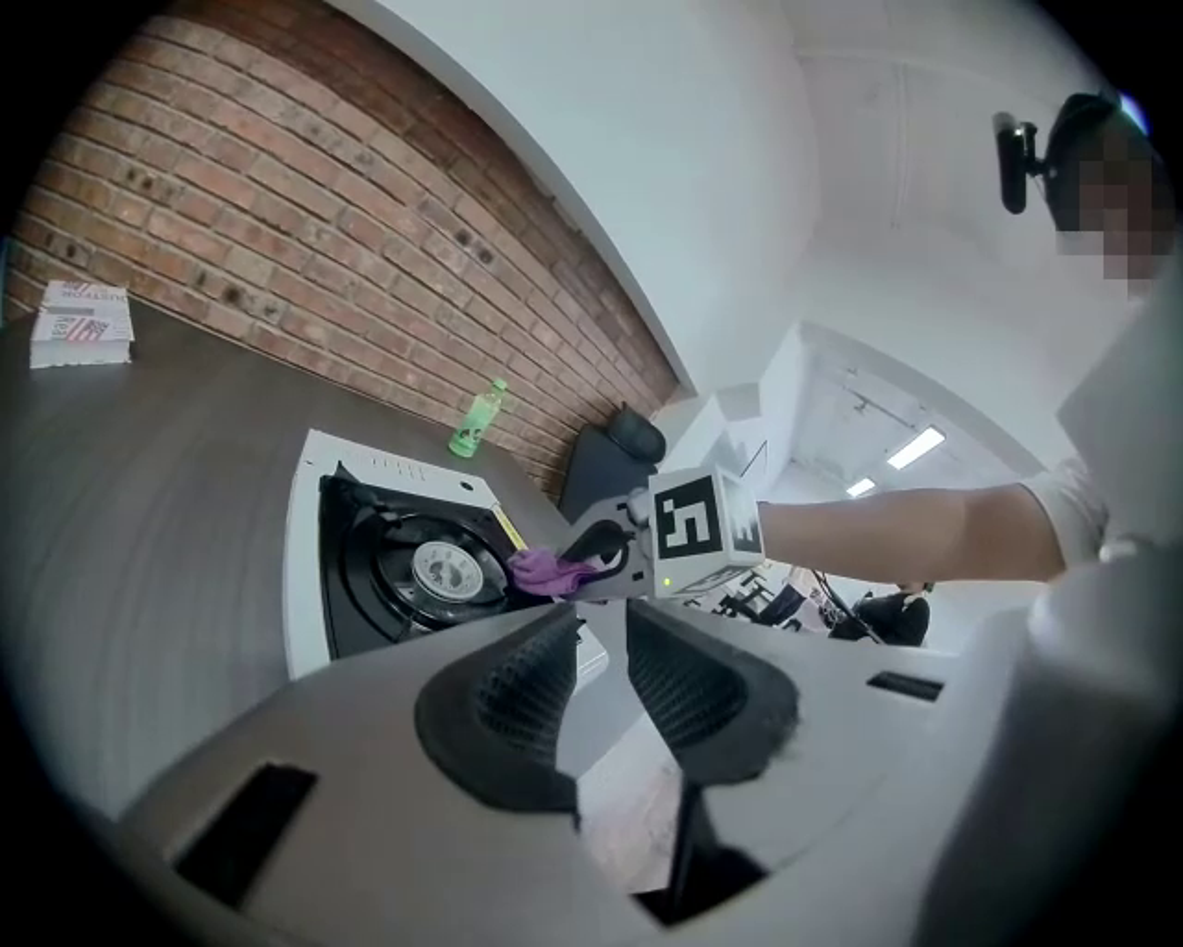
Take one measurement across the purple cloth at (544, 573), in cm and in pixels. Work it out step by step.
Real span ≈ 8.4 cm
Edges: (512, 573), (596, 573)
Span in the image = 596 − 512 = 84 px
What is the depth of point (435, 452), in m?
0.584
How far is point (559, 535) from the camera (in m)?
0.641
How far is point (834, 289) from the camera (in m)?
1.115
